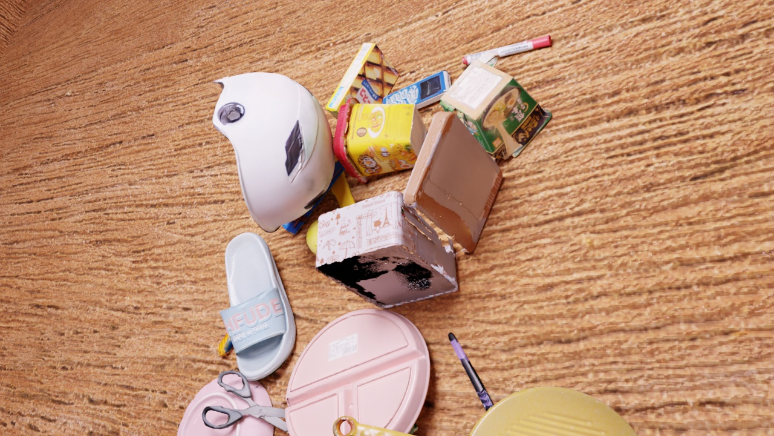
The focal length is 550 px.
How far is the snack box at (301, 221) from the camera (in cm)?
97.7
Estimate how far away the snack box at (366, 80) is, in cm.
97.6
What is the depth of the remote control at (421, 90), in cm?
94.6
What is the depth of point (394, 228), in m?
0.663
